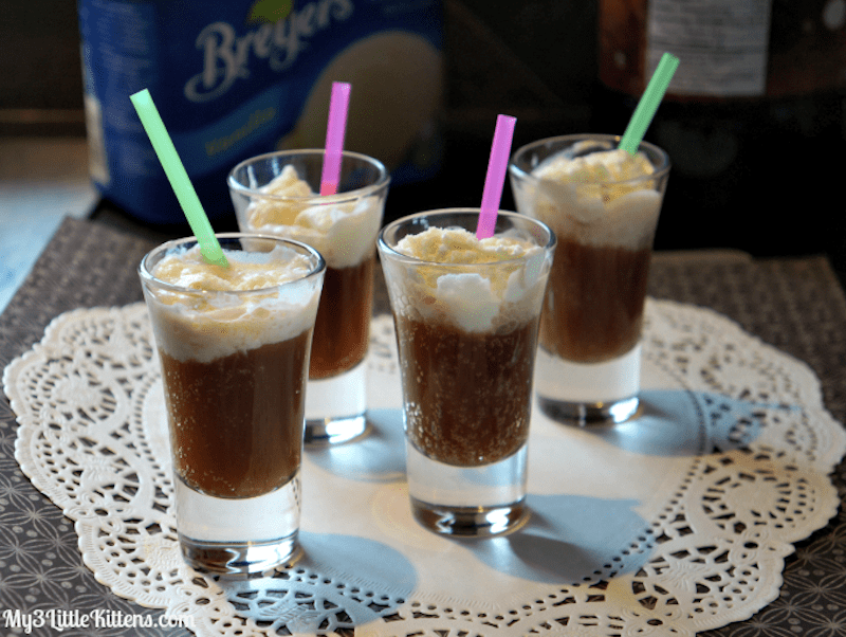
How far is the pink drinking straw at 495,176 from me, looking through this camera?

41.5cm

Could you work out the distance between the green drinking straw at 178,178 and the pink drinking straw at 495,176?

9.0cm

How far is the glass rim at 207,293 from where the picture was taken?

37.5cm

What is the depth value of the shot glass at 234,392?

38.8cm

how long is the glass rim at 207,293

5.1cm

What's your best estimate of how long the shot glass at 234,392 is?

9.3cm

